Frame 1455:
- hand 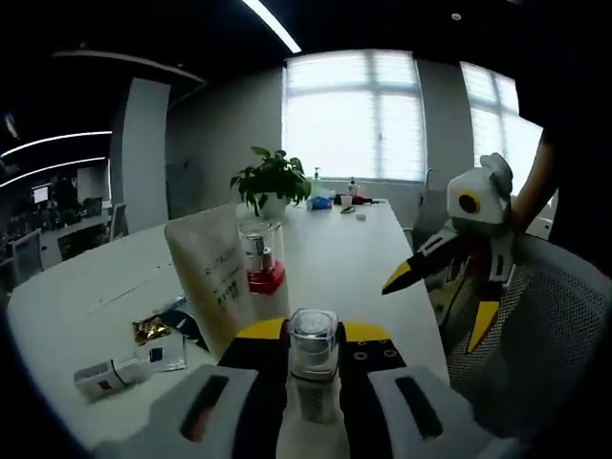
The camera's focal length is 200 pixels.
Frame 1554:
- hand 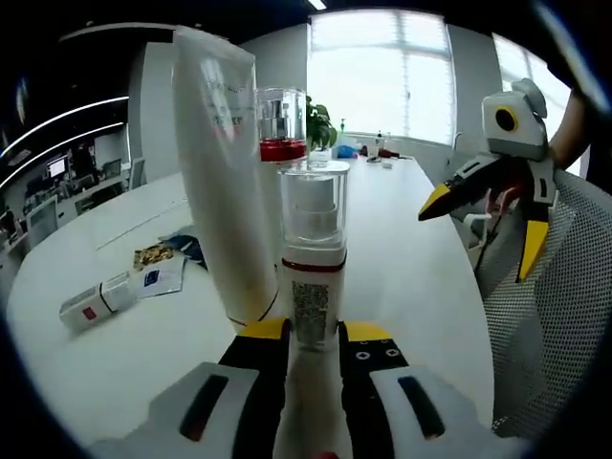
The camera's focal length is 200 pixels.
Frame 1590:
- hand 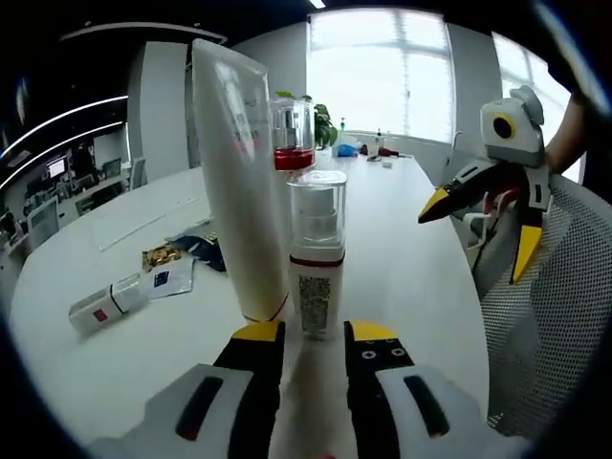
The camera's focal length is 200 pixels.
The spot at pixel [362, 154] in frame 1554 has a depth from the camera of one hundred twenty-six centimetres.
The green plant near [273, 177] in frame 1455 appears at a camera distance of ninety-one centimetres.
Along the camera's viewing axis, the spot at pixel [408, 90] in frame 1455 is one hundred seventy-nine centimetres out.
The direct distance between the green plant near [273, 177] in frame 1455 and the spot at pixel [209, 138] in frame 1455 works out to two hundred fifty-five centimetres.
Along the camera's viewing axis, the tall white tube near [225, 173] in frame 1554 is seven centimetres out.
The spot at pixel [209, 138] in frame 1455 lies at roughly two hundred sixty-eight centimetres from the camera.
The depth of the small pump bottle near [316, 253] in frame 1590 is ten centimetres.
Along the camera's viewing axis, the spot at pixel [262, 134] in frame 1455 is two hundred forty-three centimetres out.
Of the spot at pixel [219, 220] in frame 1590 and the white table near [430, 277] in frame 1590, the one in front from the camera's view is the spot at pixel [219, 220] in frame 1590.
